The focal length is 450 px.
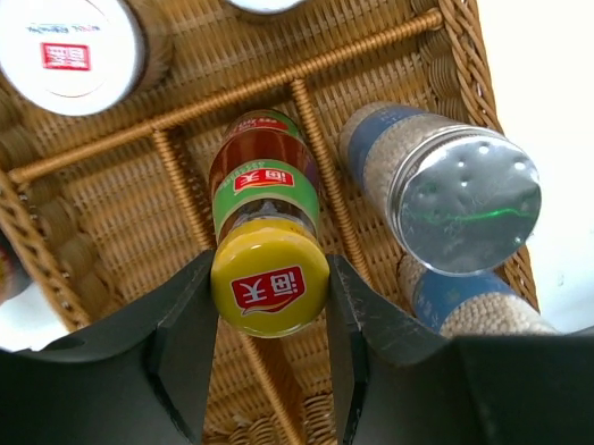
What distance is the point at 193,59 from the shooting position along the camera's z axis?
0.933 feet

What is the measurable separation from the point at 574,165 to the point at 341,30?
20.5cm

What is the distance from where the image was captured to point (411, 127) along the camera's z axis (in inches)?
7.77

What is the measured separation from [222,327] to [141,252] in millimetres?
86

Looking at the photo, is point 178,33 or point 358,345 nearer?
point 358,345

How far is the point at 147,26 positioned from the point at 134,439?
19.9 cm

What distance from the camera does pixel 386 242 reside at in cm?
33.9

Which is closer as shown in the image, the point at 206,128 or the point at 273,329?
the point at 273,329

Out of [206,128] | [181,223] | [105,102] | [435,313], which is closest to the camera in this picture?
[105,102]

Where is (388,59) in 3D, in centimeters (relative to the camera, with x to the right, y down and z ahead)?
(6.1, -10.9, 29.5)

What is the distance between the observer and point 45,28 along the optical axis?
0.612ft

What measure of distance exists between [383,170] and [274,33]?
0.476 ft

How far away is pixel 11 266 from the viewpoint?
0.928 ft

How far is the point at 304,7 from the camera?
0.279m

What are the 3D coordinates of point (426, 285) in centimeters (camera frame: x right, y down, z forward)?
(8.4, 4.1, 29.3)

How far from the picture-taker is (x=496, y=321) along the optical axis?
0.230 metres

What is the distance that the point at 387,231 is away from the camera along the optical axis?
33.7 centimetres

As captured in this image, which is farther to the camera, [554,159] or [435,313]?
[554,159]

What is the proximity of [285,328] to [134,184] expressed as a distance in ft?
0.722

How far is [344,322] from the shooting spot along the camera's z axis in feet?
0.296

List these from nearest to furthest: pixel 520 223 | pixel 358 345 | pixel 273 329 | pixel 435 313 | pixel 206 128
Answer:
pixel 358 345 → pixel 273 329 → pixel 520 223 → pixel 435 313 → pixel 206 128

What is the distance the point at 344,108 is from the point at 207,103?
0.341 feet

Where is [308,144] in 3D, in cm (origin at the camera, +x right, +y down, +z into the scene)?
(0.7, -4.7, 26.6)
